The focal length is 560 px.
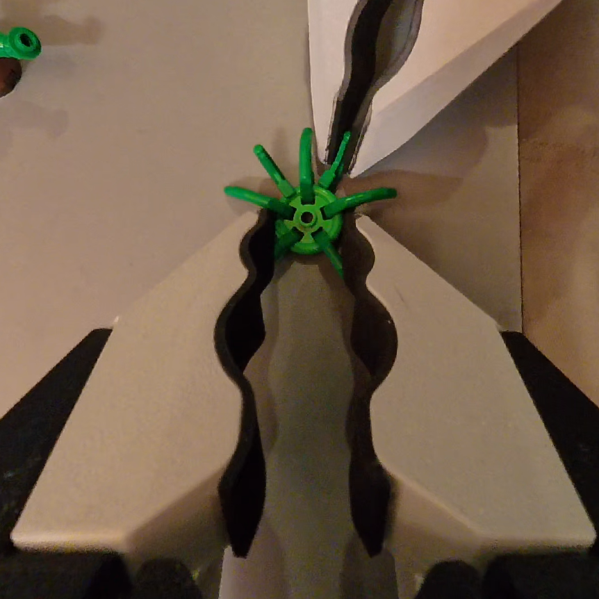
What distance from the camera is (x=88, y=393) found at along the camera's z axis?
8.4 cm

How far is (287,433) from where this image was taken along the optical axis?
14.8 cm

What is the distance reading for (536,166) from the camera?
169 millimetres

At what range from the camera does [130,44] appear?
162 millimetres

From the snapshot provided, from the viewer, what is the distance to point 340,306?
151mm

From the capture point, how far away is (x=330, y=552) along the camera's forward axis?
144mm

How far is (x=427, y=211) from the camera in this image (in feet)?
0.505

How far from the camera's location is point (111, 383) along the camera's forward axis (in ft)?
0.282

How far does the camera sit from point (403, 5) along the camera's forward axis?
0.164 meters
